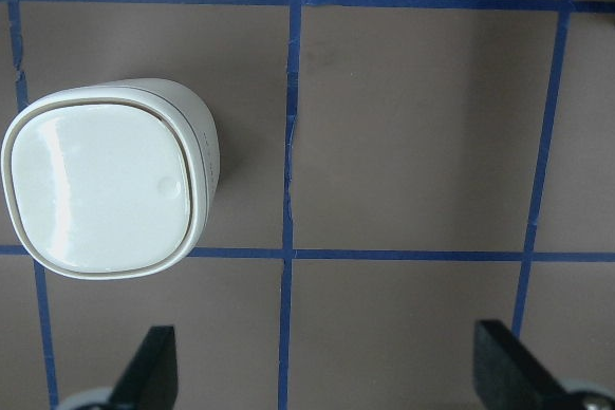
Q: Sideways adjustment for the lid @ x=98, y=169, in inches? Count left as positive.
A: 5.3
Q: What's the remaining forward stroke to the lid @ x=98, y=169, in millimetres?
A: 162
